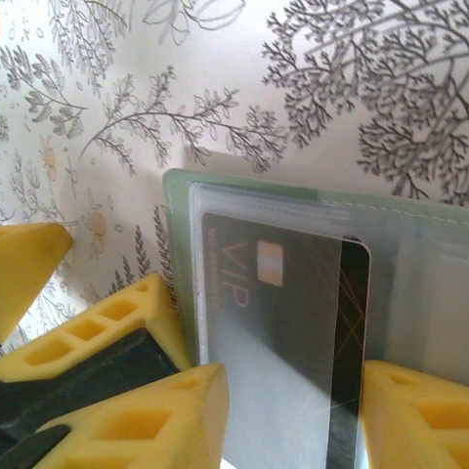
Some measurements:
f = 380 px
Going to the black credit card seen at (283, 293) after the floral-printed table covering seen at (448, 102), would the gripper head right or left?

left

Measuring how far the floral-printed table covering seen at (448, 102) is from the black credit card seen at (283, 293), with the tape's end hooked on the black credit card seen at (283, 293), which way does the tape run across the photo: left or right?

right

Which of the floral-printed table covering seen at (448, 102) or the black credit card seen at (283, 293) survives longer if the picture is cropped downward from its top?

the black credit card

